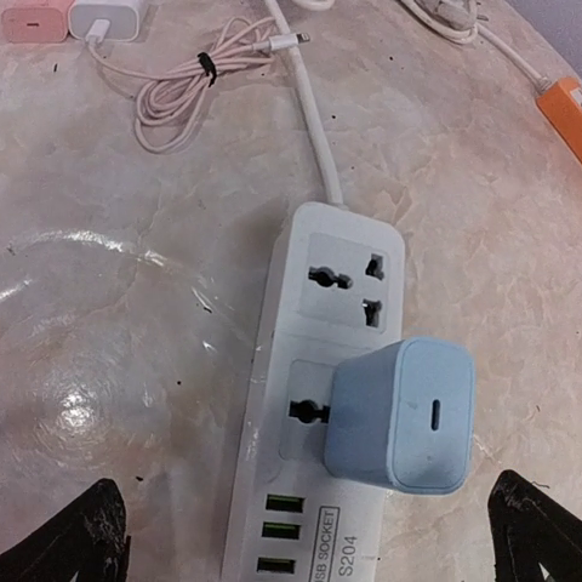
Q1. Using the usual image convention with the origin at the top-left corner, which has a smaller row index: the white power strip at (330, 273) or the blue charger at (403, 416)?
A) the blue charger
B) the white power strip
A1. B

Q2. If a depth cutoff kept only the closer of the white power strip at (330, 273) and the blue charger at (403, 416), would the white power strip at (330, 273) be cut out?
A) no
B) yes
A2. B

